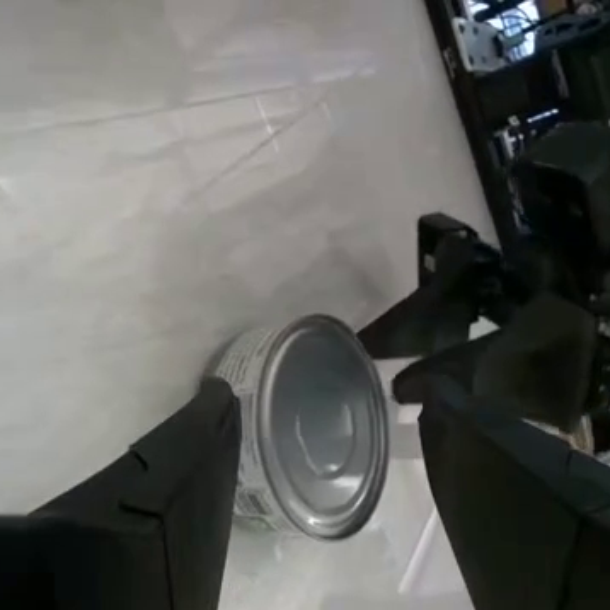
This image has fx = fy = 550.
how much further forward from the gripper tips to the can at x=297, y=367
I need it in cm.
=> About 8.7 cm.
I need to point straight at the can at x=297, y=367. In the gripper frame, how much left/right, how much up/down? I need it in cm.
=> The gripper should go 0.3 cm left and 3.2 cm down.
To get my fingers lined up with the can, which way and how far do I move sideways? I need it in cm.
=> Should be 0.3 cm left.
